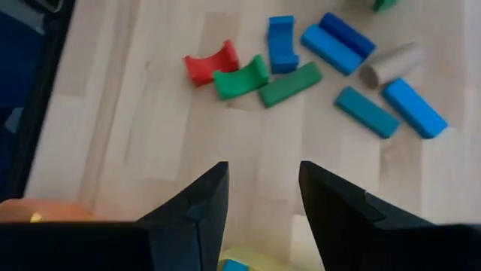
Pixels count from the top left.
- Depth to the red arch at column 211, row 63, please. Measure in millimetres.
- Approx. 299 mm
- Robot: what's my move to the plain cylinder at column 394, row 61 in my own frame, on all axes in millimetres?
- 167 mm to the right, 38 mm up and 192 mm forward
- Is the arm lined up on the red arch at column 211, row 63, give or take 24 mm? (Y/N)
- N
